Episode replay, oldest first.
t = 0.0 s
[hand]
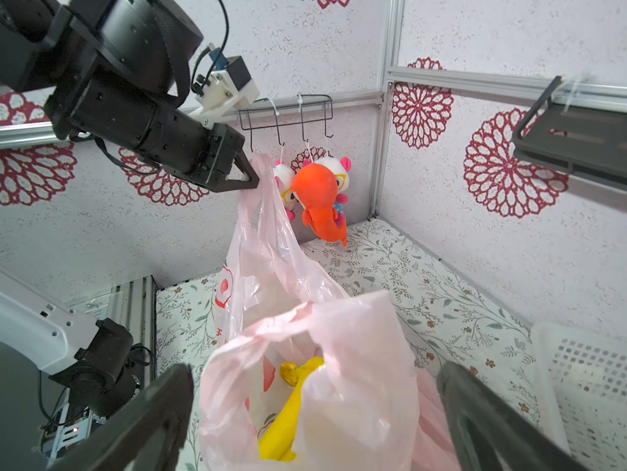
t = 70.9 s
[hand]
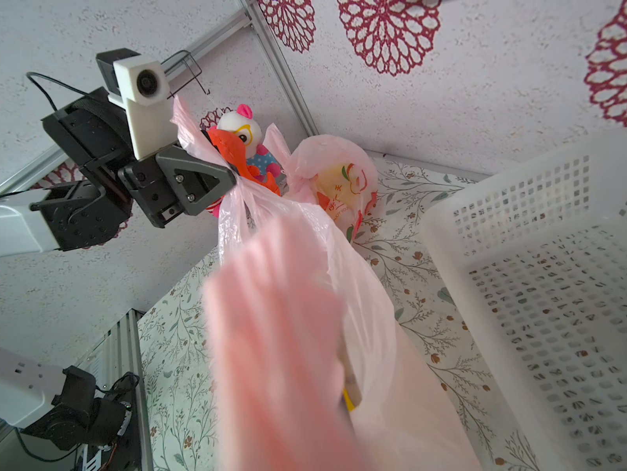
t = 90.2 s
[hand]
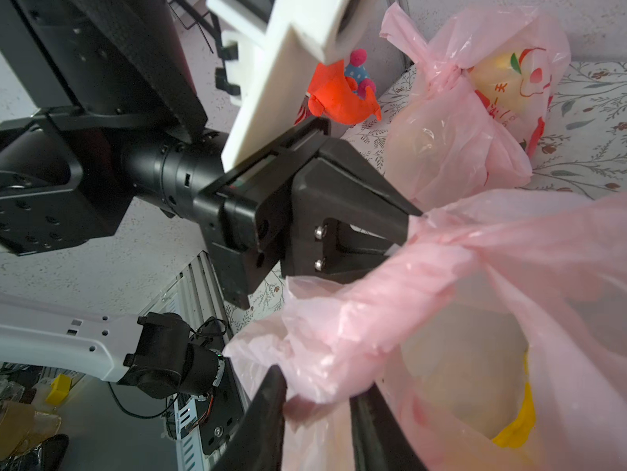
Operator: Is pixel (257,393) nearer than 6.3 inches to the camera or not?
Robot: Yes.
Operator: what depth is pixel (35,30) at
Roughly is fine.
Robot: 4 inches.
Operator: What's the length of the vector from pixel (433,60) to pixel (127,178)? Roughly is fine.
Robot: 15 inches.
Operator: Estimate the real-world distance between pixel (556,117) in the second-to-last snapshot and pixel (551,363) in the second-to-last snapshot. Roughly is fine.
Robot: 12 inches.
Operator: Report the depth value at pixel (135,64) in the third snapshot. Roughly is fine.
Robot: 4 inches.
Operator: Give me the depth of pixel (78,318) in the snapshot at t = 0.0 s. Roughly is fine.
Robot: 15 inches.
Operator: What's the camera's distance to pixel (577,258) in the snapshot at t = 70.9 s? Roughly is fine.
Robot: 13 inches.
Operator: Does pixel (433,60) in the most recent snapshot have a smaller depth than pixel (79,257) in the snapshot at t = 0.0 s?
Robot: Yes.
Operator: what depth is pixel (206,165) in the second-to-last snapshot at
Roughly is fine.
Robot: 10 inches.
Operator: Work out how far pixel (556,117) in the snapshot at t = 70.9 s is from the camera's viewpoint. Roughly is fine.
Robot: 14 inches.
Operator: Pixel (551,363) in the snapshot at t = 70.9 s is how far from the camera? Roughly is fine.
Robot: 11 inches.
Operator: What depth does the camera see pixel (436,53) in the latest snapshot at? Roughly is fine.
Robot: 14 inches.
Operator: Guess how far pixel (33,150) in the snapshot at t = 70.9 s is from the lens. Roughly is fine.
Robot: 21 inches.
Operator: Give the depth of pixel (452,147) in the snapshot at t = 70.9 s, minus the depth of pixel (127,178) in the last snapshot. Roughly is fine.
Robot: 15 inches.
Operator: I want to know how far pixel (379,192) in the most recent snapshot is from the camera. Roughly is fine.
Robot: 4 inches.
